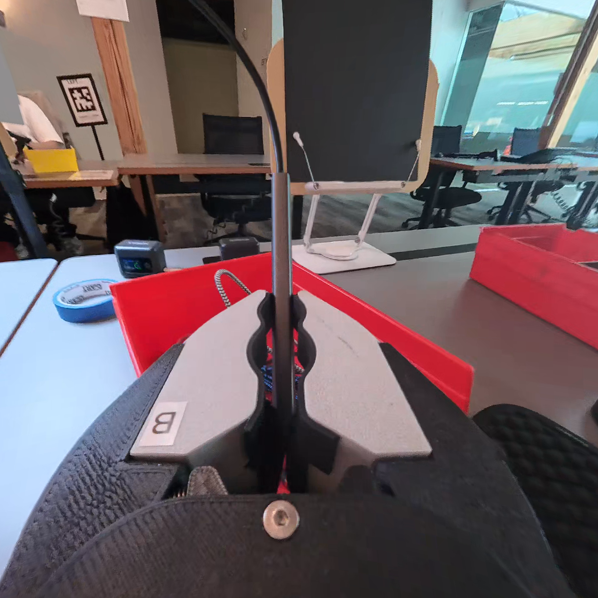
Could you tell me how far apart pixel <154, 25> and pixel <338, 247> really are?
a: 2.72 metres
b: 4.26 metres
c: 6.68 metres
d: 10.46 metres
c
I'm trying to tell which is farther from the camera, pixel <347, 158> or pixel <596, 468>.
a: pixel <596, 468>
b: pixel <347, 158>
b
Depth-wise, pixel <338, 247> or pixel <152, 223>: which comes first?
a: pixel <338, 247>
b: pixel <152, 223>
a
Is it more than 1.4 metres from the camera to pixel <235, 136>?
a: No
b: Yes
b
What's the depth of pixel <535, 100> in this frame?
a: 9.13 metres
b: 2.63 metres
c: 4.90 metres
c
